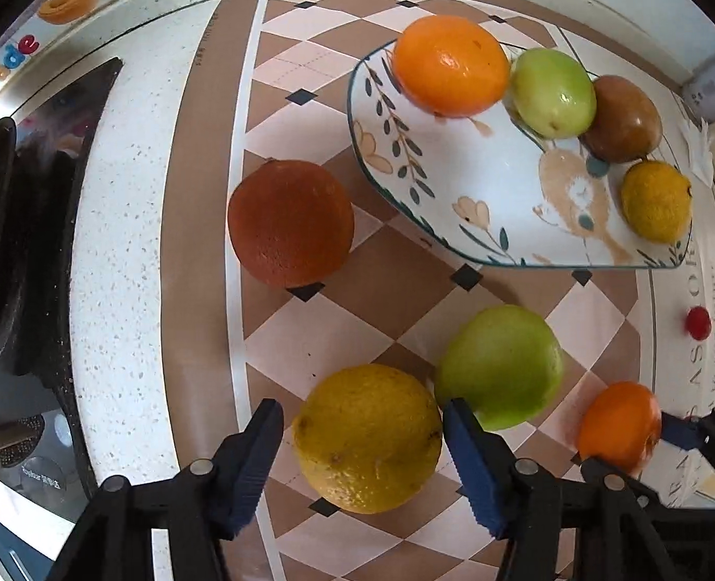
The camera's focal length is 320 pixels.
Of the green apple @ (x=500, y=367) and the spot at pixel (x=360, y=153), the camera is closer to the green apple @ (x=500, y=367).
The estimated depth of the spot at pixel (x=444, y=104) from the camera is 14.0 centimeters.
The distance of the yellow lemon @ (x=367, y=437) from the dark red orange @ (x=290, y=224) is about 7.8 centimeters.
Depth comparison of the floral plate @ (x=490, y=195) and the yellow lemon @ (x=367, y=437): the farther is the floral plate.
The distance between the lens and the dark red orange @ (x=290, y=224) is 11.2 centimeters.
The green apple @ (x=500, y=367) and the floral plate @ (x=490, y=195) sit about 9.7 centimeters from each other.
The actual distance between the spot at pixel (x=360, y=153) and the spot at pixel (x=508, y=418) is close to 12.9 centimeters.
